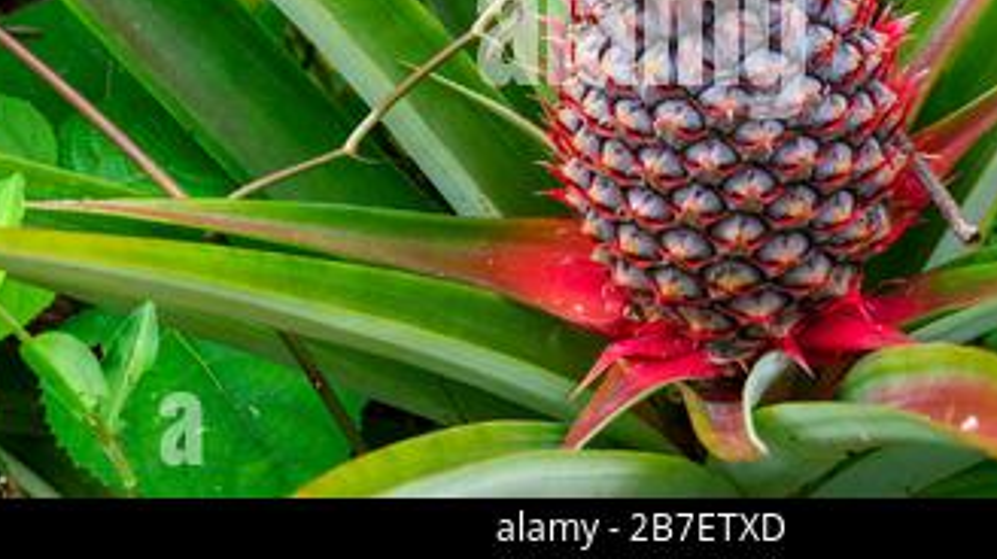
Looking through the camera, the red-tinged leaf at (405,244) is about 822mm away.
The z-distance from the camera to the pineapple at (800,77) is 781mm.
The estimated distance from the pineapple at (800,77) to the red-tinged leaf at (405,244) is 143mm.
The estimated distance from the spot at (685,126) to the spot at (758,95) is 24mm.
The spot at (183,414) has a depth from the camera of 897mm.
